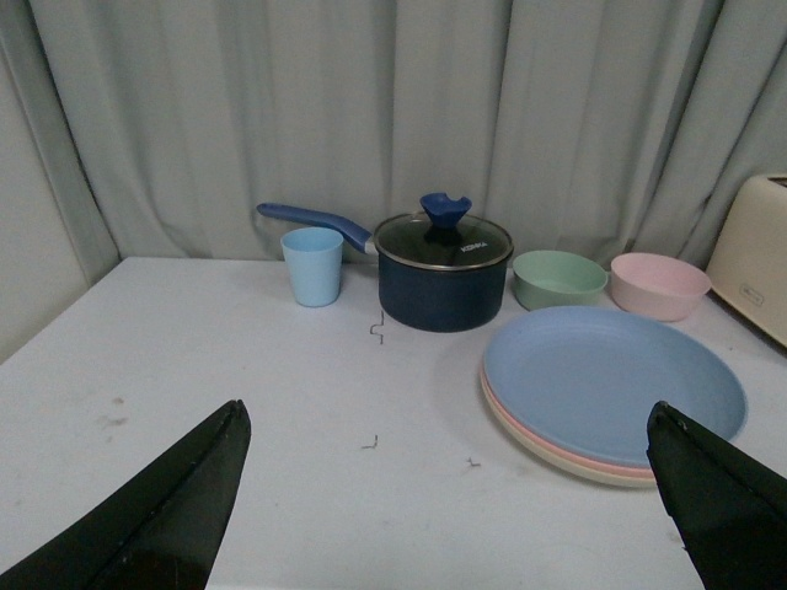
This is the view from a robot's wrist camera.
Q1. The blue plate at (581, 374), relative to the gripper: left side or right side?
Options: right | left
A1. right

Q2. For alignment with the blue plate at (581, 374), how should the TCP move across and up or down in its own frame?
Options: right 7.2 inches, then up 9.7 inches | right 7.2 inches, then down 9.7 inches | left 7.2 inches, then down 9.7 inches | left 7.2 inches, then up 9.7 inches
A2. right 7.2 inches, then down 9.7 inches

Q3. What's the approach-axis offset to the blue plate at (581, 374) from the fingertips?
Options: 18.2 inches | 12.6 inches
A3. 12.6 inches

